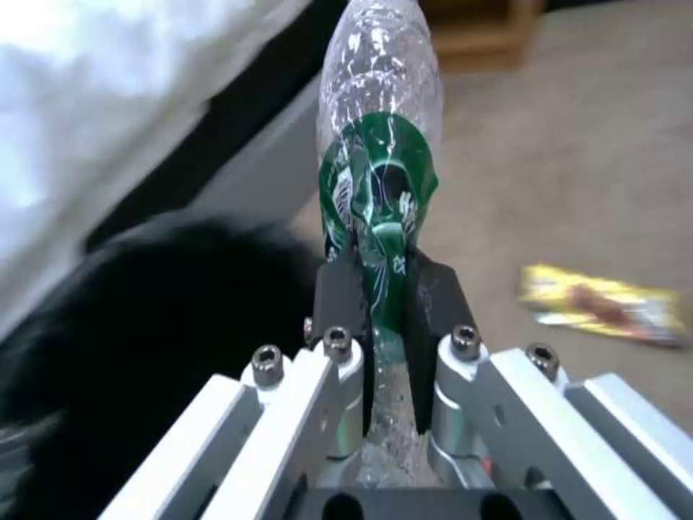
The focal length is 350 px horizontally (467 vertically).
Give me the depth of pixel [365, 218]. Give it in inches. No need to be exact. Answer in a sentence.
Pixel [365, 218] sits 5 in from the camera.
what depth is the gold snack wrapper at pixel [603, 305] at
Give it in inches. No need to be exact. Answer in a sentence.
The range from the camera to the gold snack wrapper at pixel [603, 305] is 21 in.
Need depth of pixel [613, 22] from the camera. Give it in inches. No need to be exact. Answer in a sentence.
Relative to the camera, pixel [613, 22] sits at a depth of 40 in.
